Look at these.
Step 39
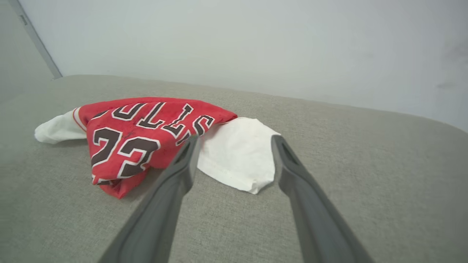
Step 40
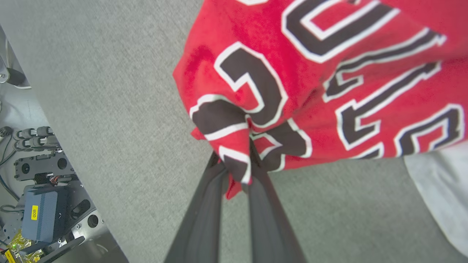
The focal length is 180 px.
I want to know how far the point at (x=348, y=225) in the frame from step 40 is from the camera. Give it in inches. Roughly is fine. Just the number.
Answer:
5
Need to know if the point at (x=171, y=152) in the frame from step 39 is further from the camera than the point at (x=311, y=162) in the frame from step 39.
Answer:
nope
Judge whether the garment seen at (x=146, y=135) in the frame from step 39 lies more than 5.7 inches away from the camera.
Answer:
yep
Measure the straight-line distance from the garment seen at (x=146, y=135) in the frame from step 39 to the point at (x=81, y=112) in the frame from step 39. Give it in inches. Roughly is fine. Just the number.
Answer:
5
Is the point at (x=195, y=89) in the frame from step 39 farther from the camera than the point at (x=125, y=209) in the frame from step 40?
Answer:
yep
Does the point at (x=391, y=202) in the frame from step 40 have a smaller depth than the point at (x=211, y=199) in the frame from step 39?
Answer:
yep
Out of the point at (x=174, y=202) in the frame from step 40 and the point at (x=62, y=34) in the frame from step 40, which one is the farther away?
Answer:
point at (x=62, y=34) in the frame from step 40
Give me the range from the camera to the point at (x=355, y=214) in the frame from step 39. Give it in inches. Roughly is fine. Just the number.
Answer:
8
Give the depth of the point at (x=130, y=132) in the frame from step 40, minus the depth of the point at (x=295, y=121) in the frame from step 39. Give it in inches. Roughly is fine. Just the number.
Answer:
-7
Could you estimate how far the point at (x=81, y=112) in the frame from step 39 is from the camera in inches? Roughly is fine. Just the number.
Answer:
9
